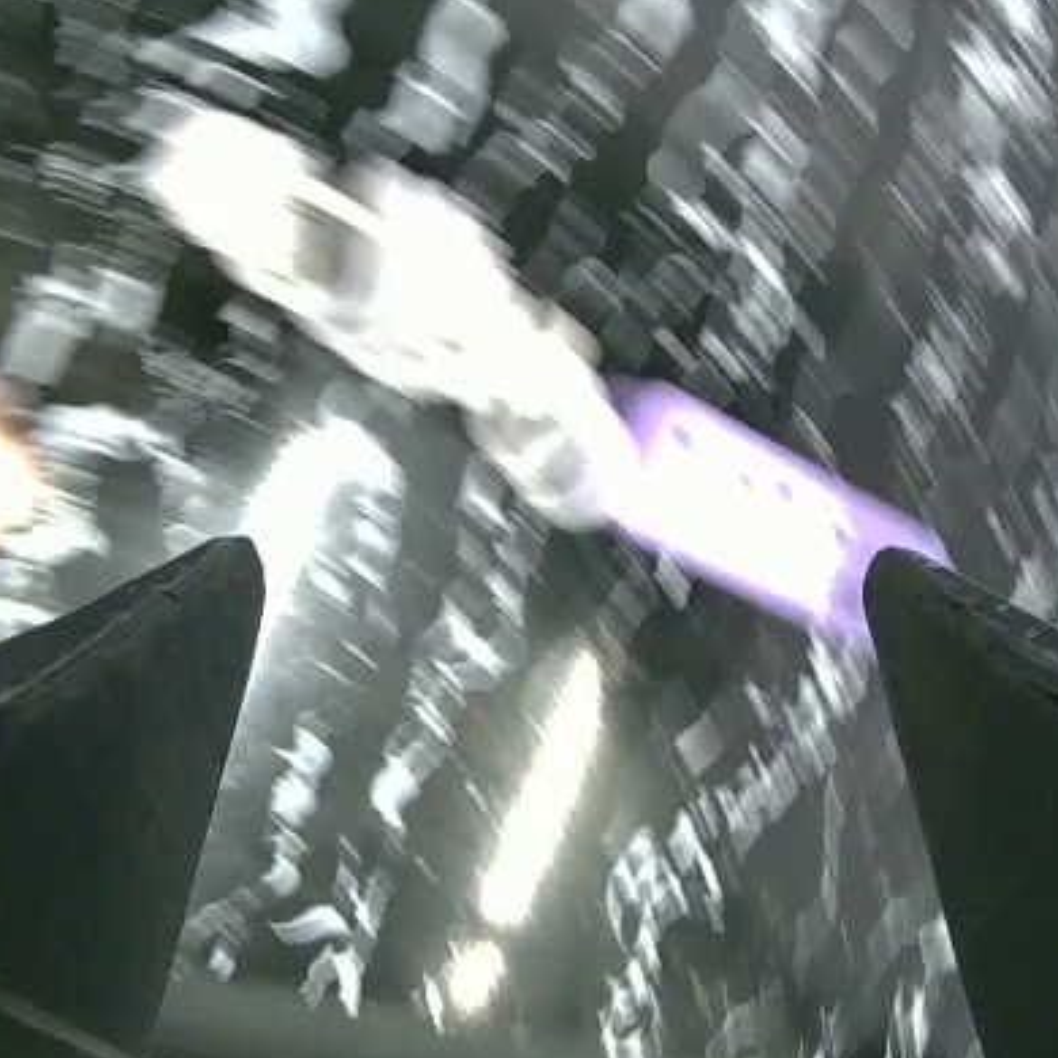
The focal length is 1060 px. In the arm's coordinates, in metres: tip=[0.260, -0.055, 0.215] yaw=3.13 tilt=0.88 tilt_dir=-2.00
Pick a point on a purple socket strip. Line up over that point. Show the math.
Purple socket strip: pixel (752, 516)
Spot straight below the gripper: (286, 438)
Offset right in the image ~ 0.152 m
Offset up in the image ~ -0.028 m
Image right, in the arm's axes = (cos(yaw), sin(yaw)) = (cos(3.13), sin(3.13)) = (-1.000, 0.012)
Image up, in the arm's axes = (-sin(yaw), cos(yaw)) = (-0.012, -1.000)
Move = offset right * image right + offset up * image up = 0.152 * (-1.000, 0.012) + (-0.028) * (-0.012, -1.000) = (-0.152, 0.030) m
Target = tip + move = (0.260, -0.055) + (-0.152, 0.030) = (0.108, -0.025) m
Distance to move = sqrt((-0.152)**2 + 0.030**2) = 0.155 m
Lined up before moving (within 0.02 m)? 0.155 >= 0.02, so no
